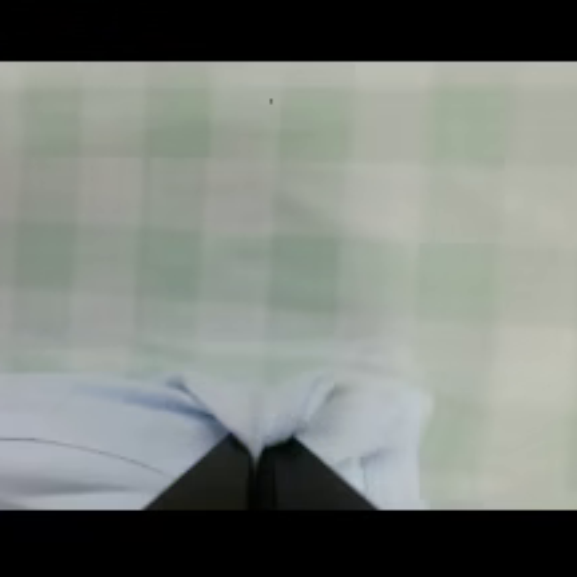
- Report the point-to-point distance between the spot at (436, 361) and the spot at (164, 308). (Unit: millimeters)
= 155
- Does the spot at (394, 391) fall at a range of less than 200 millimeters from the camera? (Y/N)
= N.
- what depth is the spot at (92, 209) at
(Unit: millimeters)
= 360
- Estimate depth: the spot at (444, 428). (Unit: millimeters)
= 330
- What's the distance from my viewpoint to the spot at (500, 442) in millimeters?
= 325
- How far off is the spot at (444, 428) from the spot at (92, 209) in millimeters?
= 236
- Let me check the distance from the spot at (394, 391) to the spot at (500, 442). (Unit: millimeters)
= 60
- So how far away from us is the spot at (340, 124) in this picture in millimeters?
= 345
